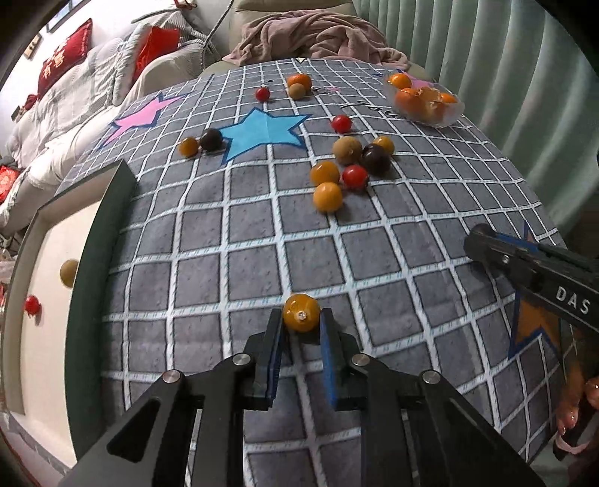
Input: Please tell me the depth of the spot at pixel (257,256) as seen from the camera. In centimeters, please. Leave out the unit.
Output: 15
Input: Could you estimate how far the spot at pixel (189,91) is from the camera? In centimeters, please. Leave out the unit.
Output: 36
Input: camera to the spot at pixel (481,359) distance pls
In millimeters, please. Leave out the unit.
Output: 107
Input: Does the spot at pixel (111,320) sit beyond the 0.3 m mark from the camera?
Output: No
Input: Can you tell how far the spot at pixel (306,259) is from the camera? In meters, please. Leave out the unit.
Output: 0.15
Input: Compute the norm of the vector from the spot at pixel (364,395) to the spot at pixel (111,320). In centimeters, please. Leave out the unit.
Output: 17
